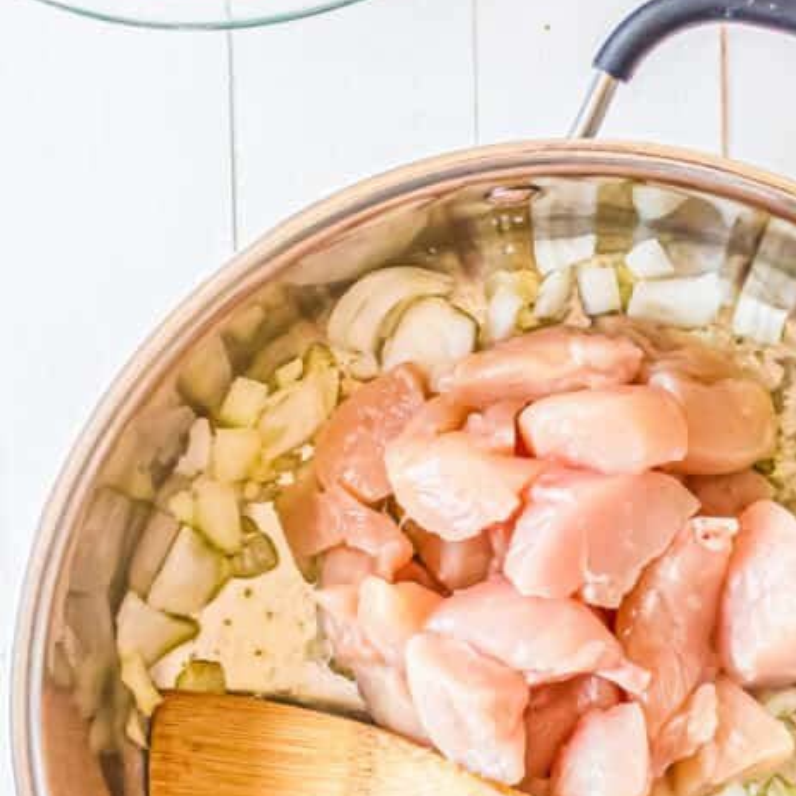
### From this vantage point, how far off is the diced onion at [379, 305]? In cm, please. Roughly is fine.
65

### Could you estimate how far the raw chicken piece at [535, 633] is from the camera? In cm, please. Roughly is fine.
63

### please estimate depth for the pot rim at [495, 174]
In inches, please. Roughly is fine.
24

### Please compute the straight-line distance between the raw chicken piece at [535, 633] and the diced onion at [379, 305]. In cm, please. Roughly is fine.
10

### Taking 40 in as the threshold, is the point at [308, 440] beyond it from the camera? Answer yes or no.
no

